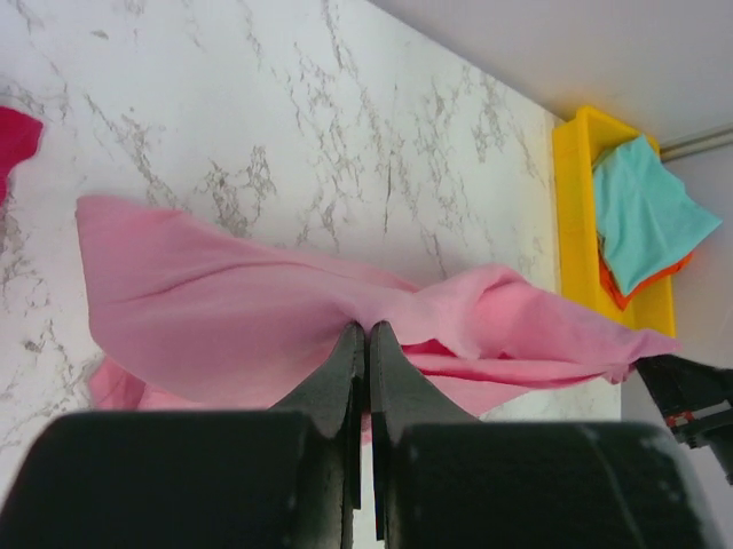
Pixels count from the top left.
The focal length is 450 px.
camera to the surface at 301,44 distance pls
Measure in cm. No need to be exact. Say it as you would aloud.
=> forty-six centimetres
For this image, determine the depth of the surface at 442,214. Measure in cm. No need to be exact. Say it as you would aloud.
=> fifty-five centimetres
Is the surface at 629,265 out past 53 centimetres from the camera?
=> yes
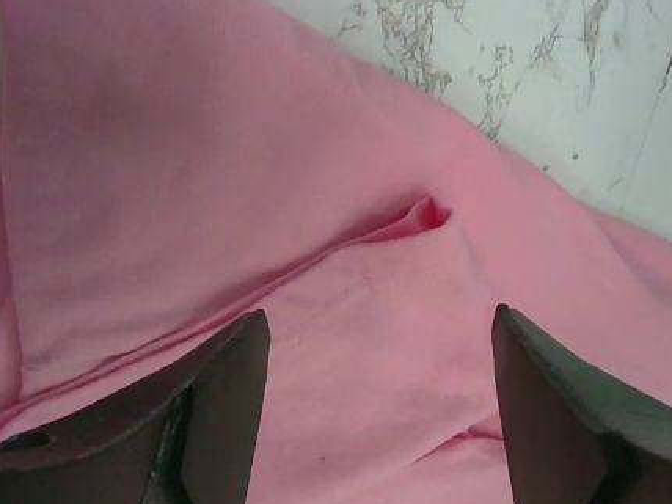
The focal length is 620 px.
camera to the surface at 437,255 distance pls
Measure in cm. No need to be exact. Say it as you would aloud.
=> twenty-three centimetres
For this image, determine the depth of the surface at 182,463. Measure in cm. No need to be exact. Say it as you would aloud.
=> nine centimetres
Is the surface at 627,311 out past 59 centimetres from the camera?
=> no
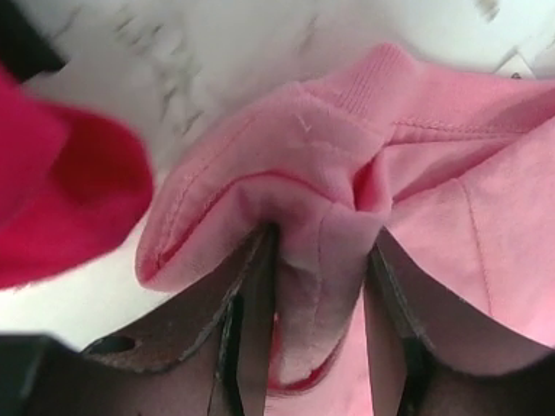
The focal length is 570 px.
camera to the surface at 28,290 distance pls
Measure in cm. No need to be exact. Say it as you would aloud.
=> fourteen centimetres
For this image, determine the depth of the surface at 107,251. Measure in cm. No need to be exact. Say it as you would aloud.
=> twelve centimetres
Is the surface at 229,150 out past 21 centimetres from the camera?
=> no
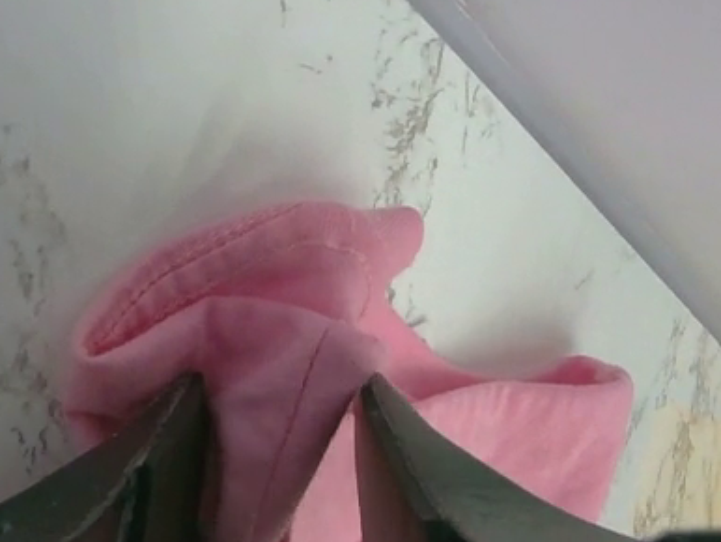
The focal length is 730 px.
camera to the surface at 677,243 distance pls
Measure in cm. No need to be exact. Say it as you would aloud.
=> thirty centimetres
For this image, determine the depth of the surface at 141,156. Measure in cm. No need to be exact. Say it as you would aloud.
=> fourteen centimetres
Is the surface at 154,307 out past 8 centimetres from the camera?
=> yes
